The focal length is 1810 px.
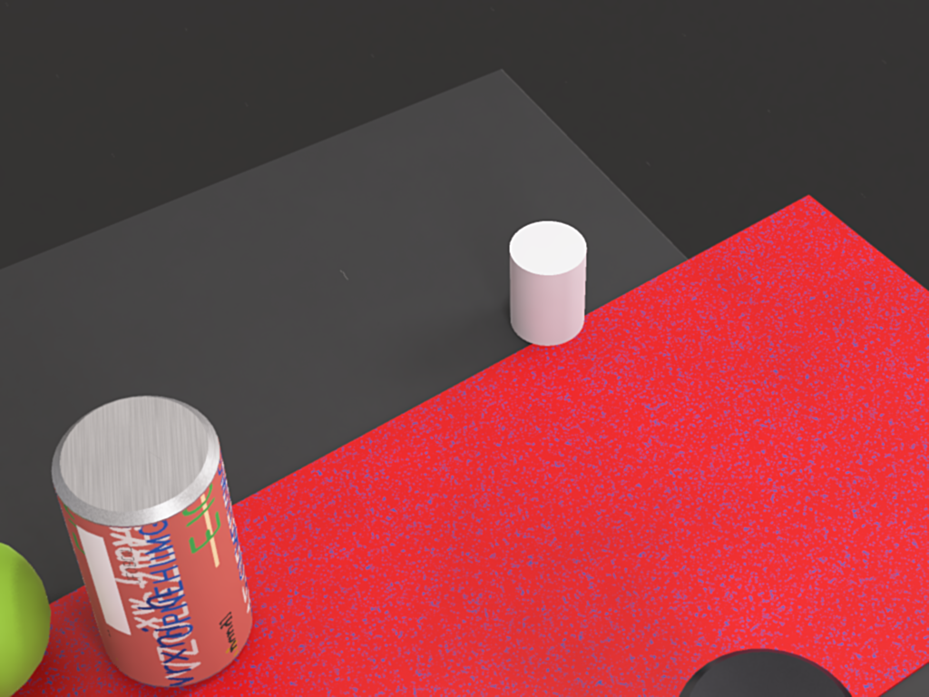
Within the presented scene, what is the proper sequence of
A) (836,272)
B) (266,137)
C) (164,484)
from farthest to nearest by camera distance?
(266,137)
(836,272)
(164,484)

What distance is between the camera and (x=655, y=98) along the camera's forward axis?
2494 millimetres

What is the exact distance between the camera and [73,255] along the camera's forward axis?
0.96 metres

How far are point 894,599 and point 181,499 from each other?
1.052 ft

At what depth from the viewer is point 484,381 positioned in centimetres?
89.0

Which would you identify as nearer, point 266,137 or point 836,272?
point 836,272

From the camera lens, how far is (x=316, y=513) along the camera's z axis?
2.749ft

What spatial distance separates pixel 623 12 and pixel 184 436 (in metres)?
2.02

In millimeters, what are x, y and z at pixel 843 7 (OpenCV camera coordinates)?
(550, -494, 2620)

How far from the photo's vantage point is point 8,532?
2.748ft

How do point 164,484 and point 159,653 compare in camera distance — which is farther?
point 159,653

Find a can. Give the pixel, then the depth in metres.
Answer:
(155,538), 0.696 metres

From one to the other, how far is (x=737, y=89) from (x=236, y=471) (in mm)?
1765

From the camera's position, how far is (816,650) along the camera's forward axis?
2.560 ft

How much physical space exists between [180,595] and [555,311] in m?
0.26

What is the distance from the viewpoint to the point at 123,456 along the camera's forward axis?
70.6cm

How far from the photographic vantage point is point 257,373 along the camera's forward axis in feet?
2.95

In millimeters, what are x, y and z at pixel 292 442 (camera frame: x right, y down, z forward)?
(-83, 45, 869)
